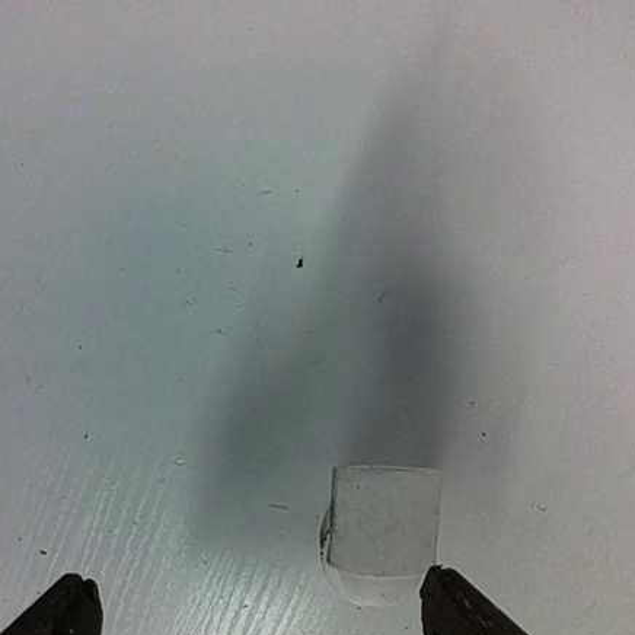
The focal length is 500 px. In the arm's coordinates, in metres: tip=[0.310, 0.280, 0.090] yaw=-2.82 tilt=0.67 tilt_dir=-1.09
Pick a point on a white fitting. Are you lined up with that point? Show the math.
White fitting: at (385, 527)
Going straight down, the gripper lands at: (293, 529)
Offset right in the picture ≈ 0.029 m
Offset up in the picture ≈ 0.009 m
Picture right, in the arm's axes = (cos(yaw), sin(yaw)) = (cos(-2.82), sin(-2.82)) = (-0.949, -0.316)
Picture up, in the arm's axes = (-sin(yaw), cos(yaw)) = (0.316, -0.949)
Move = offset right · picture right + offset up · picture up = 0.029 · (-0.949, -0.316) + 0.009 · (0.316, -0.949) = (-0.025, -0.018) m
New position = tip + move = (0.310, 0.280) + (-0.025, -0.018) = (0.285, 0.262) m
Distance to move = √((-0.025)² + (-0.018)²) = 0.031 m
Lined up (within 0.02 m)? 0.031 ≥ 0.02, so no
